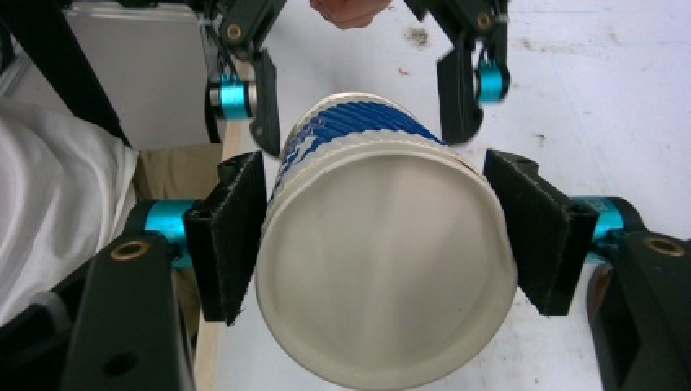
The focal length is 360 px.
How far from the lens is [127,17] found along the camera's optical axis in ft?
4.329

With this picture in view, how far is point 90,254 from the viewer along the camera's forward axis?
0.289 metres

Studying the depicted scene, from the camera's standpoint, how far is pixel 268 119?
0.439ft

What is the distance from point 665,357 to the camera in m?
0.050

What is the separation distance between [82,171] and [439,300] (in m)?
0.363

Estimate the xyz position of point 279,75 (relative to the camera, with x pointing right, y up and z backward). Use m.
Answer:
(-0.062, 0.111, -0.331)

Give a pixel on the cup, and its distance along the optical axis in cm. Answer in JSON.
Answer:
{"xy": [383, 269], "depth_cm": 8.0}

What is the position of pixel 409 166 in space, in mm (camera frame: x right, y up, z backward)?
(13, 6, -74)

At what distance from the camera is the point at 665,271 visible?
0.059 metres

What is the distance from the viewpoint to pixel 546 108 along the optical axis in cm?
32.2

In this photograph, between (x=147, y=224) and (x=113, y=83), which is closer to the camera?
(x=147, y=224)

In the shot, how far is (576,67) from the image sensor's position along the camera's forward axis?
34.9 centimetres

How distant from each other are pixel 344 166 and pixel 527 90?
324 millimetres

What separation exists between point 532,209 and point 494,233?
10 mm

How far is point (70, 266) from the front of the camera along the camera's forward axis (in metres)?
0.274

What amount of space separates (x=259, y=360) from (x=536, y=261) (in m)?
0.189

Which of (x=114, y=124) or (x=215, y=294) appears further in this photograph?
(x=114, y=124)

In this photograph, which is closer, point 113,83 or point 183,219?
point 183,219
